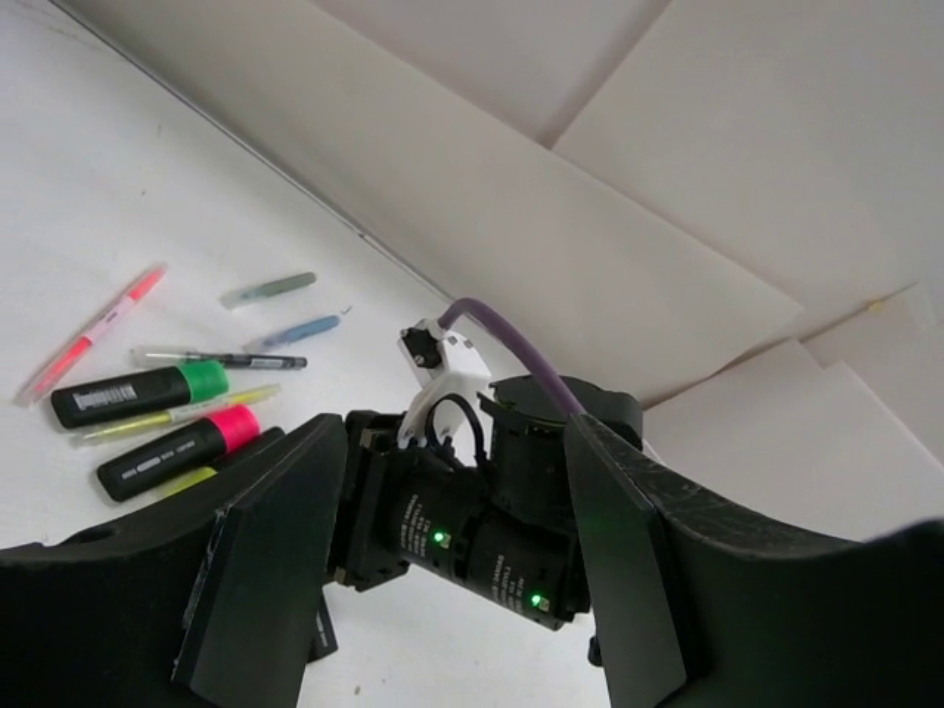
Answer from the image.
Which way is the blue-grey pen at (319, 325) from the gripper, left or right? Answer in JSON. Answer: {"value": "left"}
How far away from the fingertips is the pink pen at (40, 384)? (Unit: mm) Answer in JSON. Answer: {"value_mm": 284}
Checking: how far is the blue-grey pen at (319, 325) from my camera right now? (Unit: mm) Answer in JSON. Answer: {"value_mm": 525}
